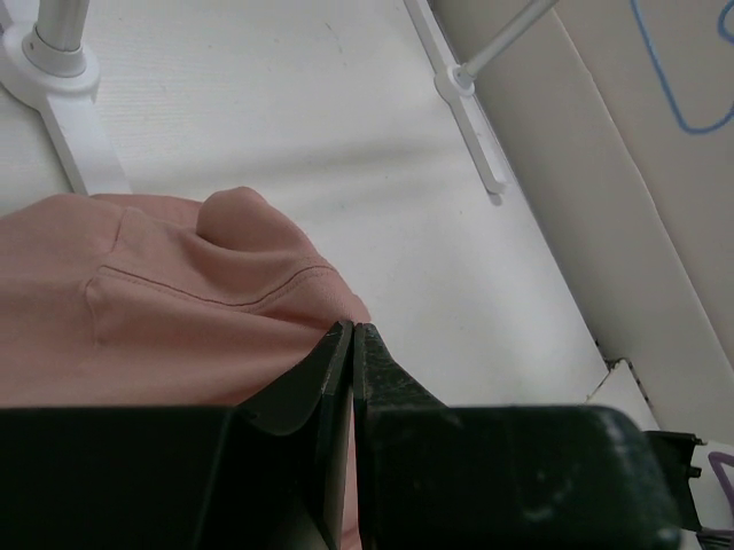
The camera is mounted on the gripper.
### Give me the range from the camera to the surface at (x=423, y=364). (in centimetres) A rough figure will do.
About 46cm

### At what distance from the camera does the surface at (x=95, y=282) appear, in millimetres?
About 246mm

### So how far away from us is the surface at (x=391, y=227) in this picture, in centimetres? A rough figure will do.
About 50cm

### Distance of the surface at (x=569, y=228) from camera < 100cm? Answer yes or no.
Yes

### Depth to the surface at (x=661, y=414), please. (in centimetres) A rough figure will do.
About 72cm

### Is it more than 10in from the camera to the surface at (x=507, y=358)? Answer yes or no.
Yes

